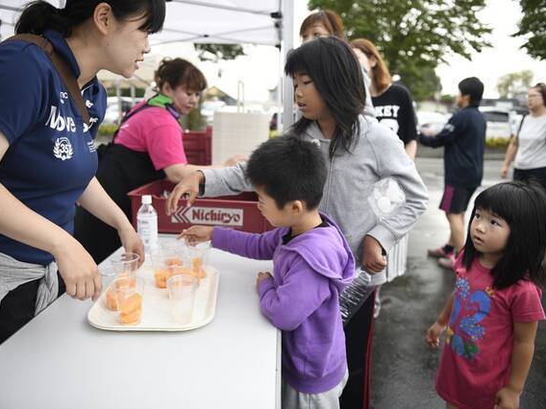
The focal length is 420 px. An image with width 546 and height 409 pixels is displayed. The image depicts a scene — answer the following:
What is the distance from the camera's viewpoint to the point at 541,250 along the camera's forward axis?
154 centimetres

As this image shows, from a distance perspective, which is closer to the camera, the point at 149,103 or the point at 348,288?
the point at 348,288

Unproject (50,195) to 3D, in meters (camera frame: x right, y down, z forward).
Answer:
(-0.63, -0.03, 1.19)

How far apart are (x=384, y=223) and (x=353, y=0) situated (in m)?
12.4

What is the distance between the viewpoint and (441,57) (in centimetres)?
1267

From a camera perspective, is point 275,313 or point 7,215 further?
point 275,313

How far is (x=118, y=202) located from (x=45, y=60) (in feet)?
4.43

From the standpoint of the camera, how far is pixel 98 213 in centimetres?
165

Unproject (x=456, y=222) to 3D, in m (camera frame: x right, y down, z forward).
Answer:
(1.82, 0.18, 4.24)

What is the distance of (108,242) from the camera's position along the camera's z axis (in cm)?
236

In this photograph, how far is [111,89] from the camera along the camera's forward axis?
43.9ft

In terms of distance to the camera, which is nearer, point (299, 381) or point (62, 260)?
point (62, 260)

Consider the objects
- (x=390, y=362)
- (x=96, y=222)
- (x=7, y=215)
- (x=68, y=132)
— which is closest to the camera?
(x=7, y=215)

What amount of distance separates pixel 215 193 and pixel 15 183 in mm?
894

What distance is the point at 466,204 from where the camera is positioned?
4.33m

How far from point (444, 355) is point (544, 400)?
3.78 feet

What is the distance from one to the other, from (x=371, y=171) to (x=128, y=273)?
3.26 ft

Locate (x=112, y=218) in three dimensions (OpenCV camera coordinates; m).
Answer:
(-0.62, 0.05, 1.63)

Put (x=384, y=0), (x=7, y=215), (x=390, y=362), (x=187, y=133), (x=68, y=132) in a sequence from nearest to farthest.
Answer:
(x=7, y=215)
(x=68, y=132)
(x=390, y=362)
(x=187, y=133)
(x=384, y=0)

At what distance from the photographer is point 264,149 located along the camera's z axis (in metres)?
1.37

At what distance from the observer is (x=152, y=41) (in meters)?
5.11

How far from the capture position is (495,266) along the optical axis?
1615mm

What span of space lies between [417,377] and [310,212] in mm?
1832
